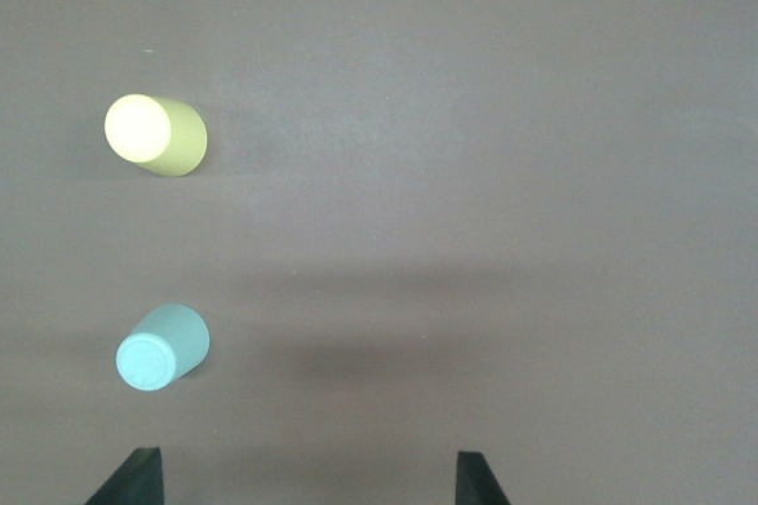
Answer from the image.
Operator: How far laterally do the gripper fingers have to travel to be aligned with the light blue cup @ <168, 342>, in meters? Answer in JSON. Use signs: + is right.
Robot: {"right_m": -0.152}
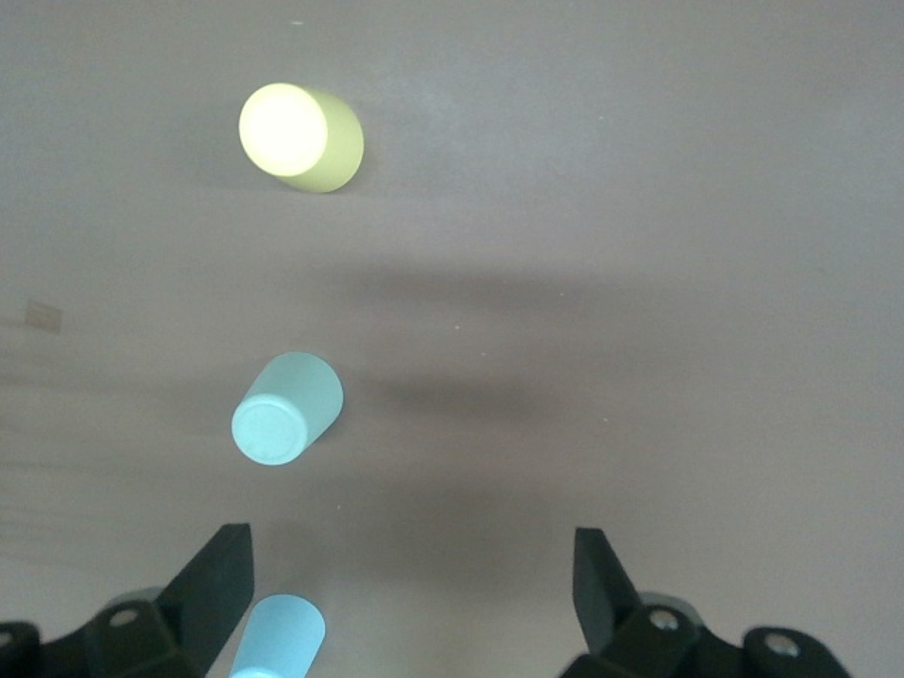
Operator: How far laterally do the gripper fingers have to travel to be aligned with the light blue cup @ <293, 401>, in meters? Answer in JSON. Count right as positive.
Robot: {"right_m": -0.104}
